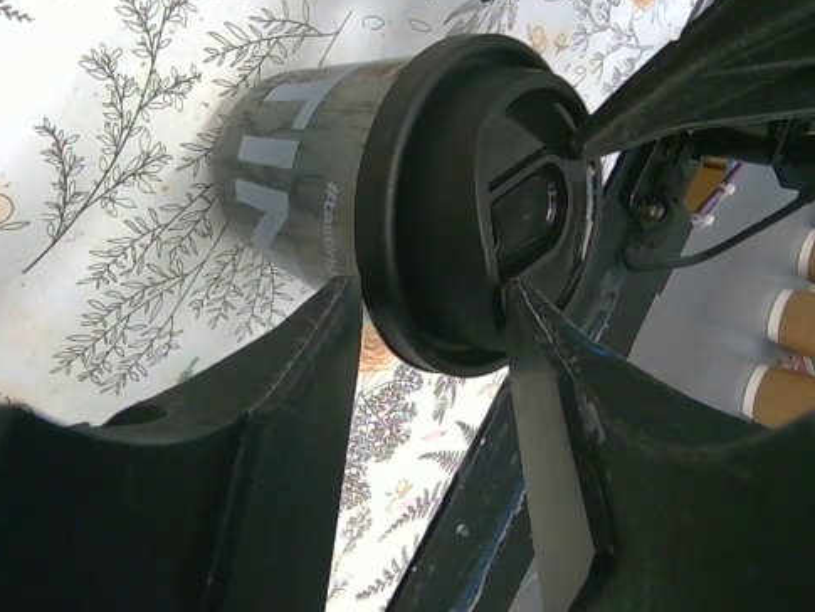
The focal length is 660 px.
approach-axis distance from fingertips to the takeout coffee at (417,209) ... 13 millimetres.
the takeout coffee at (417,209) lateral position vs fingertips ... Left: 3 millimetres.
